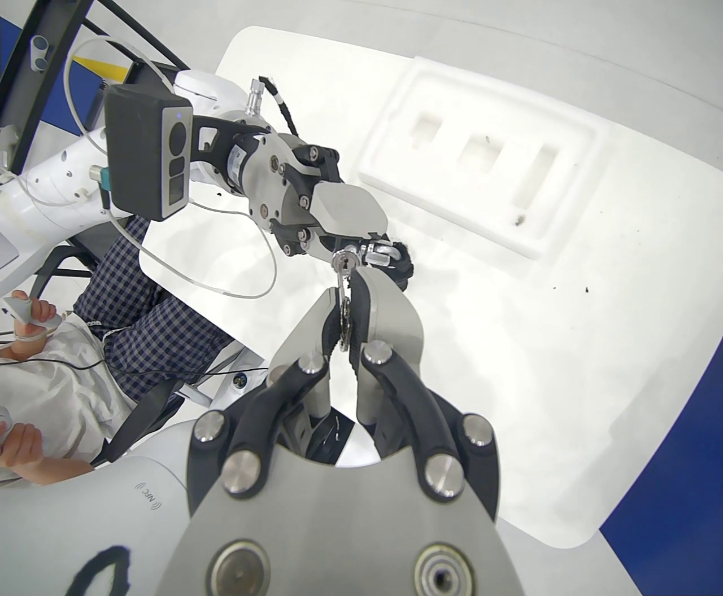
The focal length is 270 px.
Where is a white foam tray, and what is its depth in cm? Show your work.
Position in the image: (498, 158)
Endpoints: (385, 106), (580, 194)
Apparent size = sqrt((580 - 385)**2 + (194 - 106)**2) = 214 px
True size ~ 31.5 cm
Distance = focal length * true size / apparent size = 270 * 31.5 / 214 = 39.7 cm
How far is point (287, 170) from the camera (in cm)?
18.8
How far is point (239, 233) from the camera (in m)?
0.530
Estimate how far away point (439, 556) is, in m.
0.045
